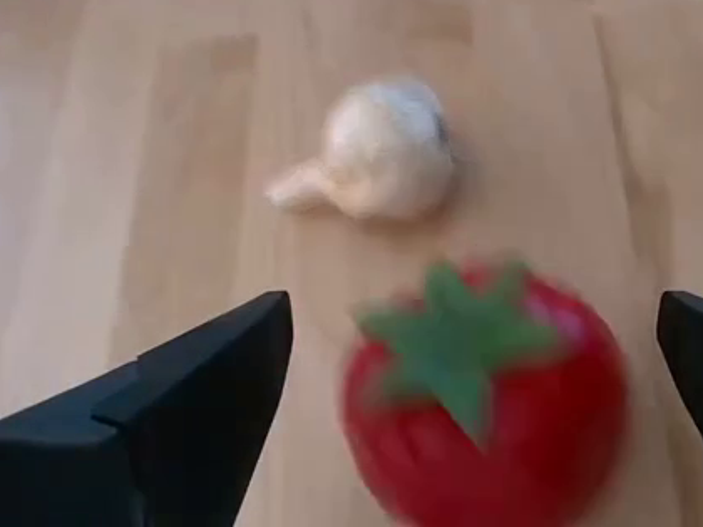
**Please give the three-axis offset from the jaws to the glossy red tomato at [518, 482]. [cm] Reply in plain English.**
Estimate: 1 centimeter to the right, 4 centimeters down and 1 centimeter back.

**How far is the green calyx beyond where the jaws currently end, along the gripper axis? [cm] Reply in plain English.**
1 centimeter in the pointing direction.

